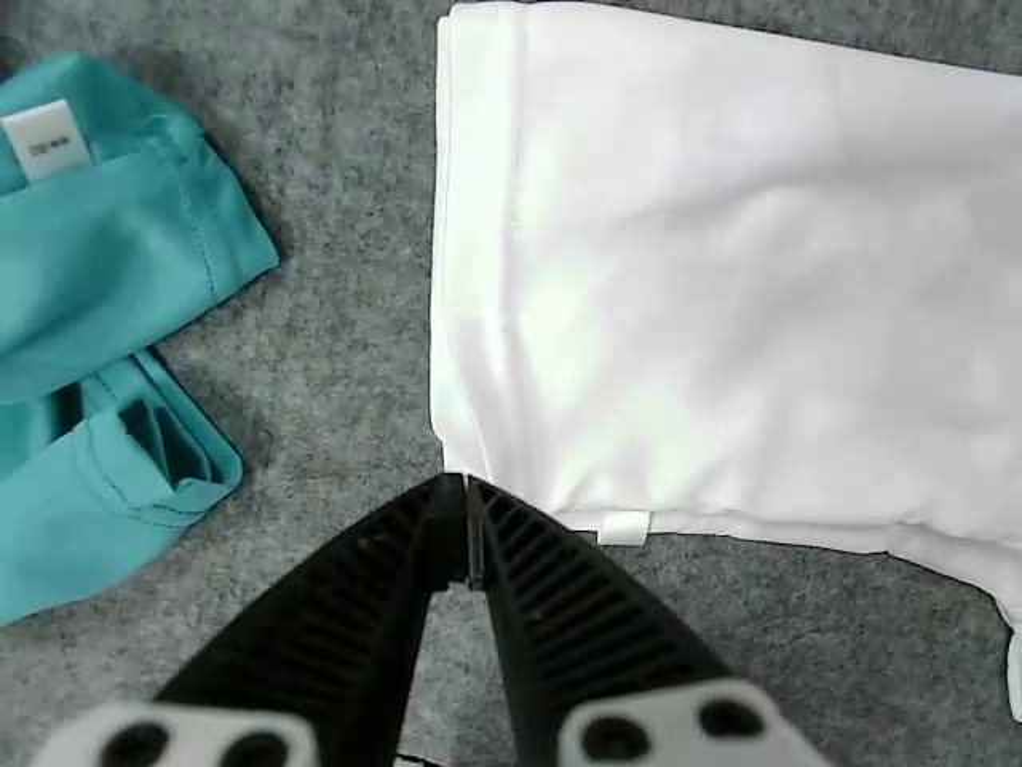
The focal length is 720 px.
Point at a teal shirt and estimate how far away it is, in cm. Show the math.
Pixel: (96, 320)
Opposite edges: (139, 83), (139, 568)
Size in the image = 568 - 83 = 485 px
True size ≈ 13.1 cm
Depth = focal length * true size / size in the image = 720 * 13.1 / 485 = 19.4 cm
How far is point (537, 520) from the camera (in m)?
0.12
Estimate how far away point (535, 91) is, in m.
0.19
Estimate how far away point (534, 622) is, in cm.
9.3
